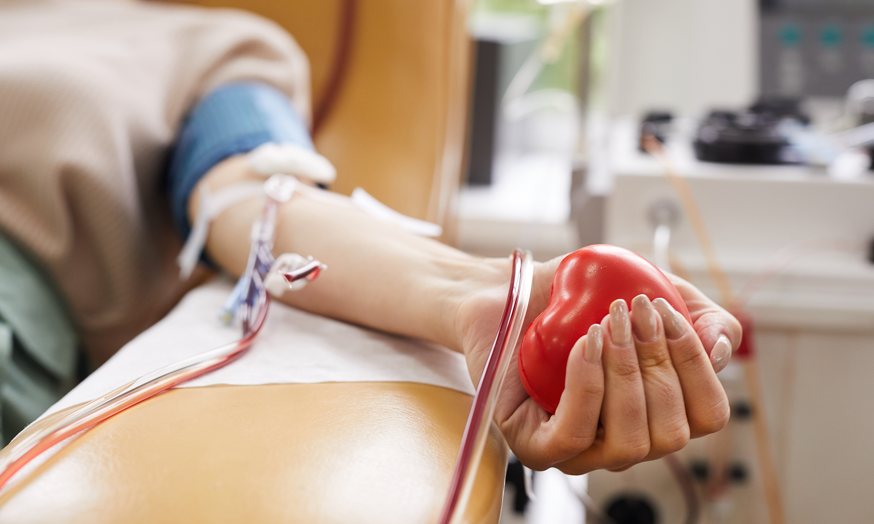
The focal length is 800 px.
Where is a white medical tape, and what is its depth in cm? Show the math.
Position in the image: (207, 216)
Edges: (179, 277), (241, 181)
Apparent size = √((241 − 179)² + (277 − 181)²) = 114 px
Real size ≈ 8.3 cm
Depth = focal length × real size / apparent size = 800 × 8.3 / 114 = 58.2 cm
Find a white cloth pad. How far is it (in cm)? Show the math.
Position in the image: (273, 351)
Edges: (43, 414), (462, 358)
Apparent size = √((462 − 43)² + (414 − 358)²) = 423 px
Real size ≈ 23.8 cm
Depth = focal length × real size / apparent size = 800 × 23.8 / 423 = 45.0 cm
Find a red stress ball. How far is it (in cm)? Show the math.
Position in the image: (582, 311)
Edges: (521, 377), (638, 255)
Apparent size = √((638 − 521)² + (377 − 255)²) = 169 px
Real size ≈ 7.9 cm
Depth = focal length × real size / apparent size = 800 × 7.9 / 169 = 37.4 cm
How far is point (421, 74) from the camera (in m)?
0.817
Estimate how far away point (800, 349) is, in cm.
71.2
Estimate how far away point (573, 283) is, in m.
0.379
